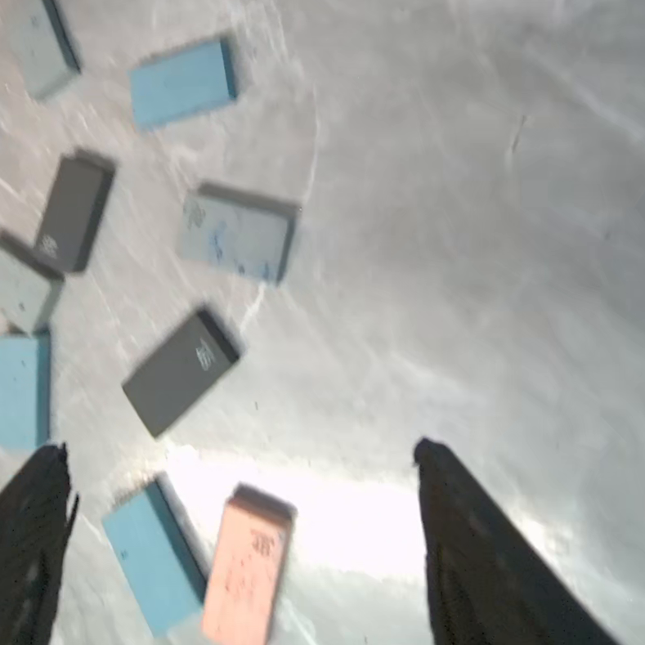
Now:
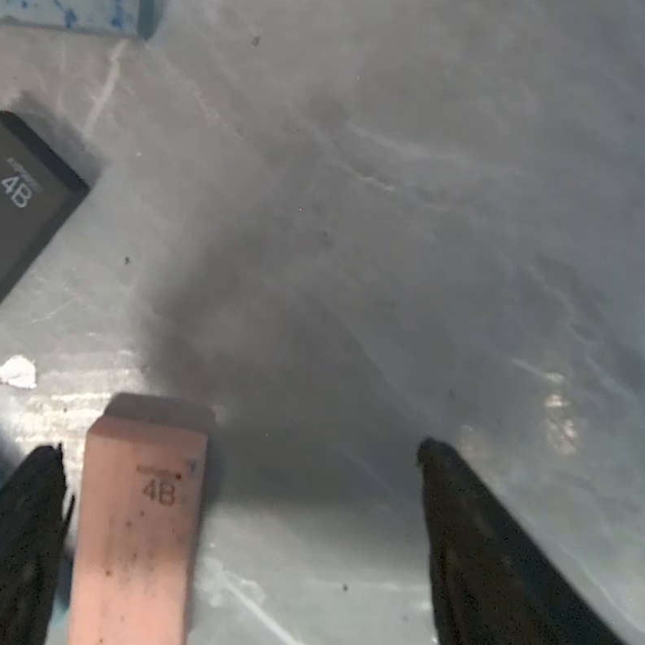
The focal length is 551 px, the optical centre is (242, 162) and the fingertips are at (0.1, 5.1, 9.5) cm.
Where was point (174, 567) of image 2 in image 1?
[265, 596]
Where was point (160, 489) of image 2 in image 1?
[261, 545]
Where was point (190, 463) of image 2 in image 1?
[279, 534]
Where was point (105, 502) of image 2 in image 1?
[230, 546]
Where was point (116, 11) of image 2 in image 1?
[265, 270]
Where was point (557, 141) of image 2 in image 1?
[514, 387]
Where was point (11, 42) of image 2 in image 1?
[207, 270]
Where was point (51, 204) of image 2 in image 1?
[219, 367]
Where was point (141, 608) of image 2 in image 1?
[243, 616]
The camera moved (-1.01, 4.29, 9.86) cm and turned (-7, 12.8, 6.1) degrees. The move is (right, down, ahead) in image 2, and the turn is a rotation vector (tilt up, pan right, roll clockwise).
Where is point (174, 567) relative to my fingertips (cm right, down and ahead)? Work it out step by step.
Same point in image 1: (265, 596)
Lens distortion: small, but non-square pixels can throw off triangulation
Depth by eye: about 11.3 cm
Right of the camera: about -1.4 cm
Down from the camera: about 7.8 cm
Offset = (right, down, depth) - fingertips = (-1.4, 7.8, 11.3) - (0.1, 5.1, 9.5) = (-1.5, 2.7, 1.8) cm
Would closing now pinch that exact spot? no
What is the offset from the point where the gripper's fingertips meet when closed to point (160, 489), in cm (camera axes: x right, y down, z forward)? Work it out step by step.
Same point in image 1: (261, 545)
Lens distortion: small, but non-square pixels can throw off triangulation
Depth by eye: about 11.3 cm
Right of the camera: about -1.7 cm
Down from the camera: about 6.3 cm
Offset = (right, down, depth) - fingertips = (-1.7, 6.3, 11.3) - (0.1, 5.1, 9.5) = (-1.8, 1.2, 1.8) cm
Would closing now pinch that exact spot? no
